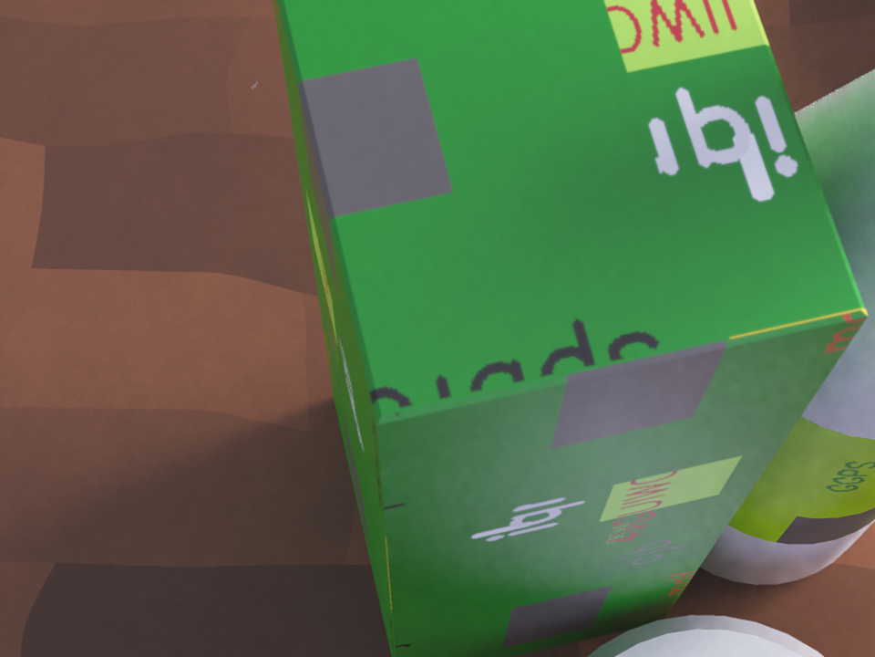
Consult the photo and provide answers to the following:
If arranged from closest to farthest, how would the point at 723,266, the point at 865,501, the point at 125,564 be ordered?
the point at 723,266 < the point at 865,501 < the point at 125,564

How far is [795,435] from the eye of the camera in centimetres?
30.1

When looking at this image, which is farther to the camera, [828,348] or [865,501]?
[865,501]

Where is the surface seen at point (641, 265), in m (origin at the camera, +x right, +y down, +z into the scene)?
(0.027, -0.008, 0.214)

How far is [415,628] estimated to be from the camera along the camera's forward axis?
1.083 feet

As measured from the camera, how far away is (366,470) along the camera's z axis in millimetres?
281

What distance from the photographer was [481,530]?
26.9 centimetres

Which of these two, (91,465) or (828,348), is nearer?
(828,348)

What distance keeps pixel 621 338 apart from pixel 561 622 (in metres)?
0.17

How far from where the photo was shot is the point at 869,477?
31.3 centimetres

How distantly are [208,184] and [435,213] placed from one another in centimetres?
23.1

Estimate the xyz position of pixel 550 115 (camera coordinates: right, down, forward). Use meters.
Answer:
(0.016, -0.029, 0.222)

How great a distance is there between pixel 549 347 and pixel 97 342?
0.770 ft

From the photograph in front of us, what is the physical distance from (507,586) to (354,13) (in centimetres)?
13.0

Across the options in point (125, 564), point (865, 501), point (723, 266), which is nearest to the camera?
point (723, 266)

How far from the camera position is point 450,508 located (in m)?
0.25

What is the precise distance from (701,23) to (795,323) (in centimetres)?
4.7

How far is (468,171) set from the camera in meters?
0.22

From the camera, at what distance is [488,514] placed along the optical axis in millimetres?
260

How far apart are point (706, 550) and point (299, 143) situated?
125 mm

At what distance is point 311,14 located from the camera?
228 mm

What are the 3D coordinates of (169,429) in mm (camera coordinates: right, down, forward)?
(-69, 26, 411)
